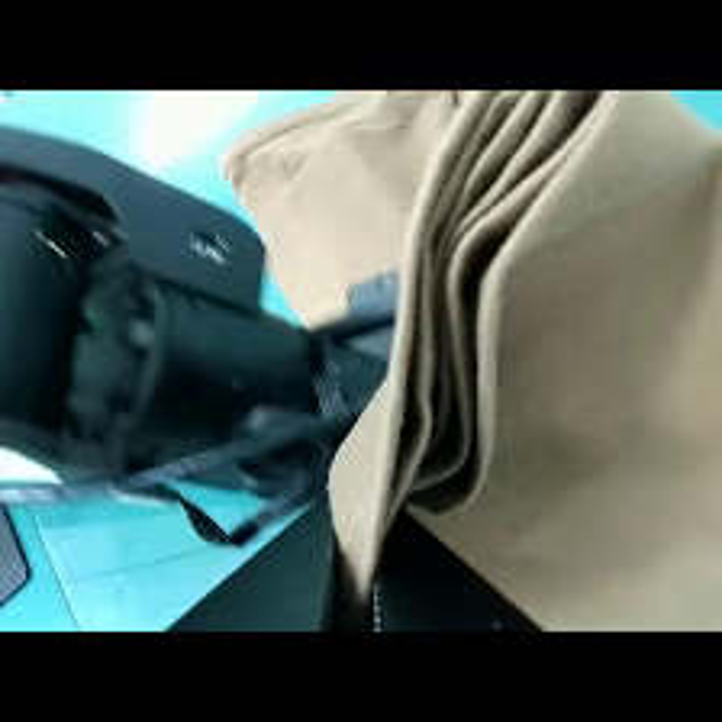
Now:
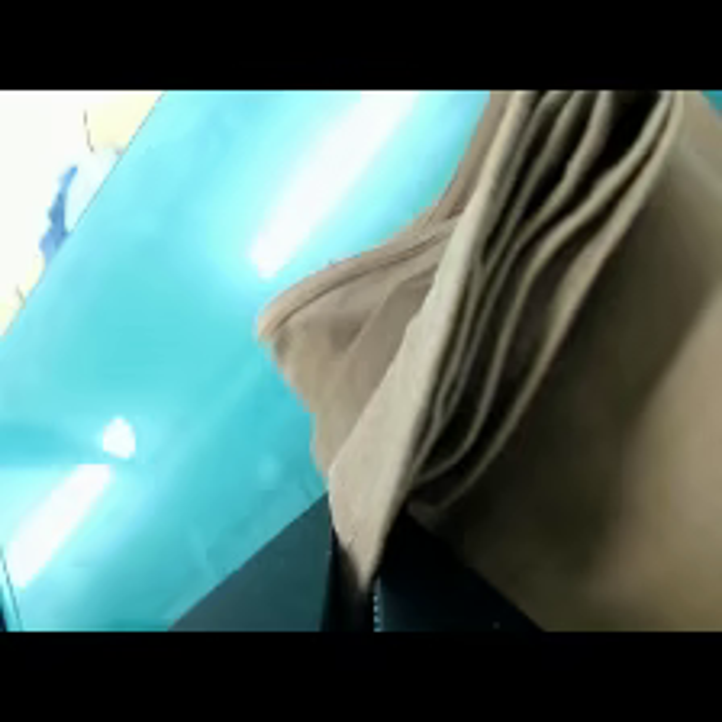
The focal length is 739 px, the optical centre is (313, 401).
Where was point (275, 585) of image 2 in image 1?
on the gripper
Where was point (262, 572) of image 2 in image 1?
on the gripper
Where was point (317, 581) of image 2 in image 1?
on the gripper
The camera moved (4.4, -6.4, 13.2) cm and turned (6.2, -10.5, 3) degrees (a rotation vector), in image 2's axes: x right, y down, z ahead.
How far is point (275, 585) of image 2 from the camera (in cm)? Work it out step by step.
In image 1: it moves with the camera, so can't triangulate
Estimated depth ≈ 11.9 cm
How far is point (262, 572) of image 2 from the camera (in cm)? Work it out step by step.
In image 1: it moves with the camera, so can't triangulate
Estimated depth ≈ 12.4 cm
